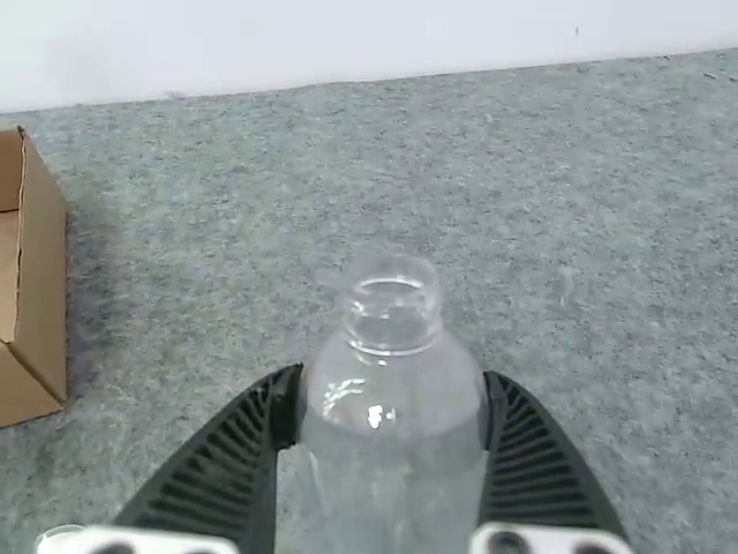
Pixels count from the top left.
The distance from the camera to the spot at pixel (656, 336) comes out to 28.3 cm.
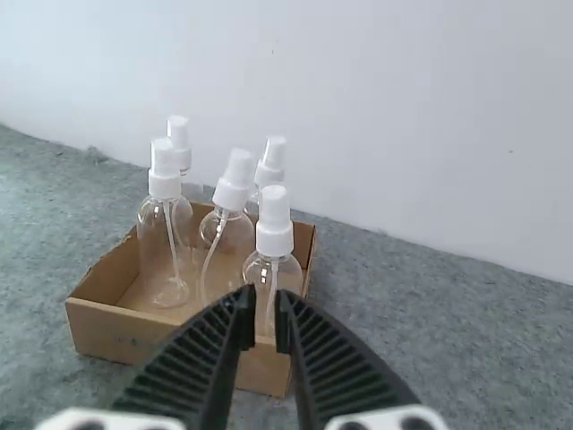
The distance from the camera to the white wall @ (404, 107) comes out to 43.7 cm.
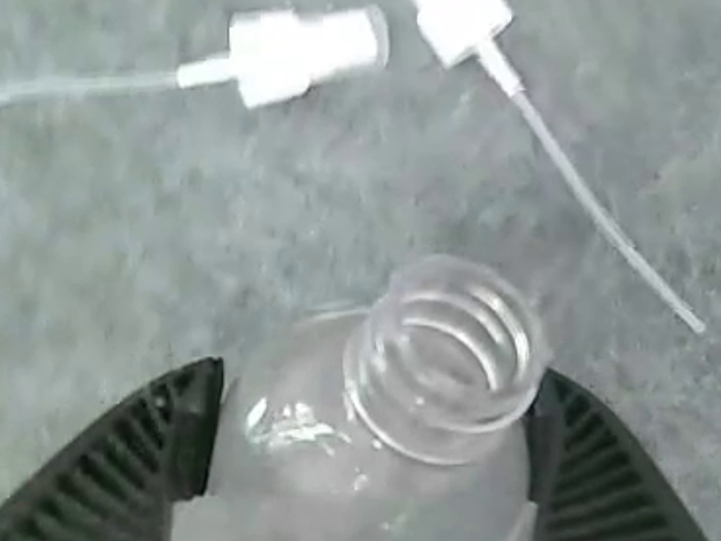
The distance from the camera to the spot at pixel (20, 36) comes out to 25.2 cm.
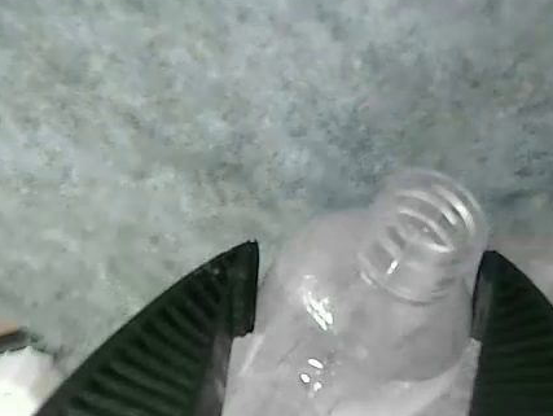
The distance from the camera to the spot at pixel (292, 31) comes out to 11.2 cm.
